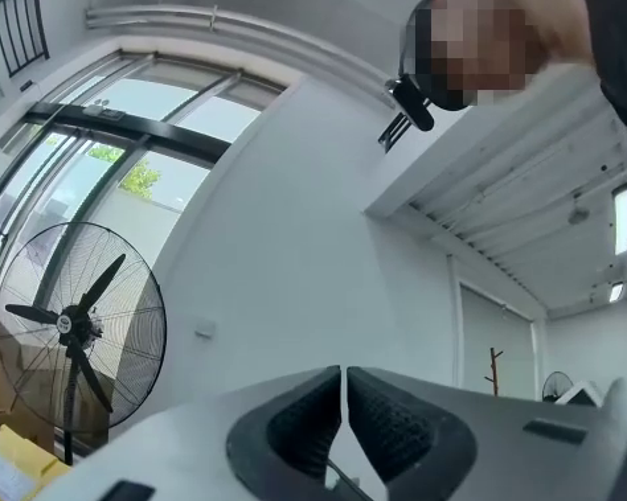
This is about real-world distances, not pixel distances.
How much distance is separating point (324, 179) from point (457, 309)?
68.45 inches

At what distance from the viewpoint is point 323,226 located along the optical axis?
1439 millimetres

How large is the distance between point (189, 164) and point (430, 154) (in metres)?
1.981

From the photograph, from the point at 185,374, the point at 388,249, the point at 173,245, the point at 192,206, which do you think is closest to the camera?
the point at 185,374

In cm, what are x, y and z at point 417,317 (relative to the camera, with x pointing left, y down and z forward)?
(-82.4, 54.1, 140.2)

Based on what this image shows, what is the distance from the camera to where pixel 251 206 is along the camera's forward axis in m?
1.310

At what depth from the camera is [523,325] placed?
227.6cm

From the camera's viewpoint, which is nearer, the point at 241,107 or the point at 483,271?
the point at 483,271

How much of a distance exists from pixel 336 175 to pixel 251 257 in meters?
1.051

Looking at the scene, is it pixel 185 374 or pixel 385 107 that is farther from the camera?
pixel 385 107

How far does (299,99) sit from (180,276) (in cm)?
224.1

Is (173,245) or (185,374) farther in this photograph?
(173,245)

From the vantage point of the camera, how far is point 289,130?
1758 millimetres

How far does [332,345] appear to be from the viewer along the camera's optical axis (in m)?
1.110

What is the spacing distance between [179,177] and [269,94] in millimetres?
2019

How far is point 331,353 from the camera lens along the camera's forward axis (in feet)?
3.577

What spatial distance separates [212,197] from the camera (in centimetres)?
124.0

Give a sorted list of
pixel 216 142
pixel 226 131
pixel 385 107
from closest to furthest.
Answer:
pixel 216 142 < pixel 226 131 < pixel 385 107

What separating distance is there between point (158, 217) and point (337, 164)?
158.3cm

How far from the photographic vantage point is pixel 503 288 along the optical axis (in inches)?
82.36

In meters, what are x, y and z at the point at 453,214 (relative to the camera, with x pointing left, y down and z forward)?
(-1.368, -0.379, 1.680)

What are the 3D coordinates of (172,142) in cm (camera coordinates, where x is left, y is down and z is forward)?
(135.5, -103.3, 162.2)

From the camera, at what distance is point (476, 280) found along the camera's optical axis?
1.947m
